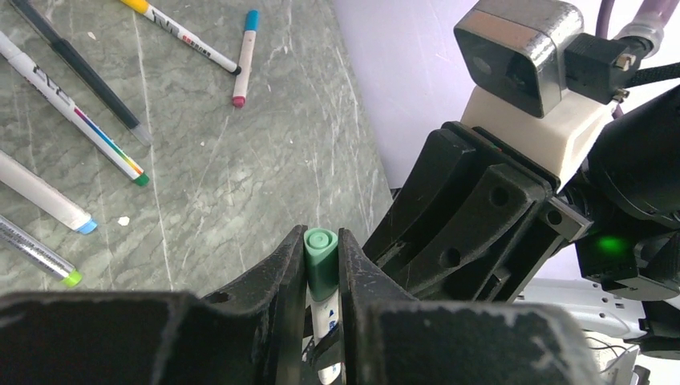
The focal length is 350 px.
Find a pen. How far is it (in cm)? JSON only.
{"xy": [18, 58], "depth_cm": 19.5}
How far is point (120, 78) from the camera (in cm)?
25.2
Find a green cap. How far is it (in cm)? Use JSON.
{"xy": [319, 237], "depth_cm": 12.4}
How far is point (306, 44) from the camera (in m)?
0.490
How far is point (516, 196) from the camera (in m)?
0.134
